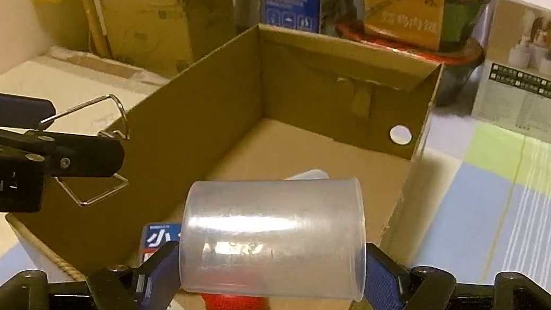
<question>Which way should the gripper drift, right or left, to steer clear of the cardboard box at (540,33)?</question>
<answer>Left.</answer>
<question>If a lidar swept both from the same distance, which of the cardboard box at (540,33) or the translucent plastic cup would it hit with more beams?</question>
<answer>The cardboard box.</answer>
